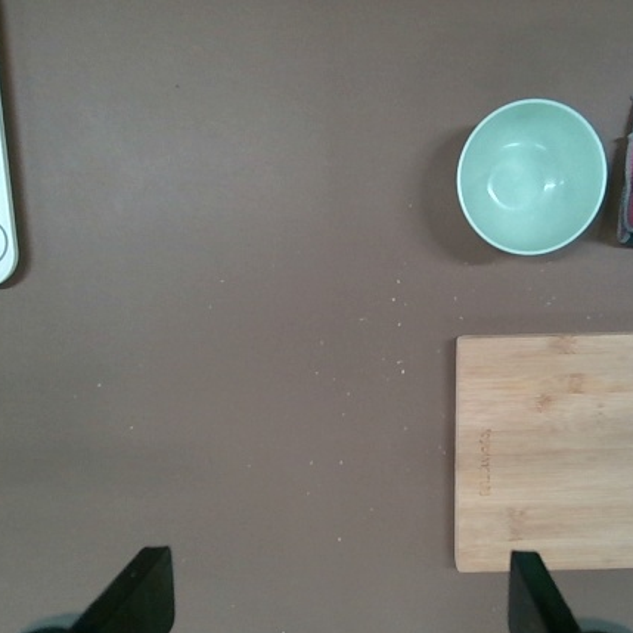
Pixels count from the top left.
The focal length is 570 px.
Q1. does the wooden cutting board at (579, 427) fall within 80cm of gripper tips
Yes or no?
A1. yes

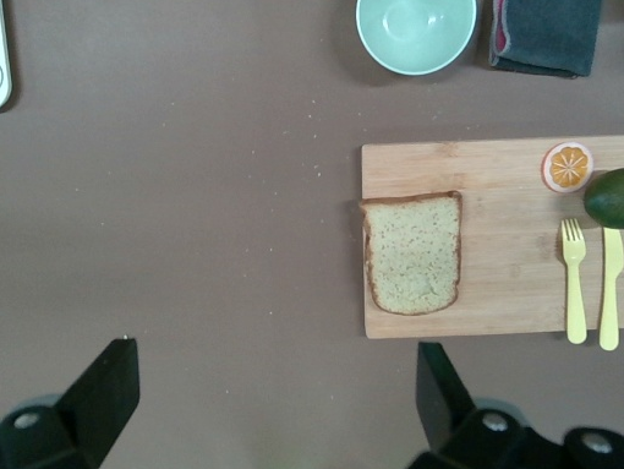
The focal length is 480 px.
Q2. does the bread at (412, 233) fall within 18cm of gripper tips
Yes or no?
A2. no

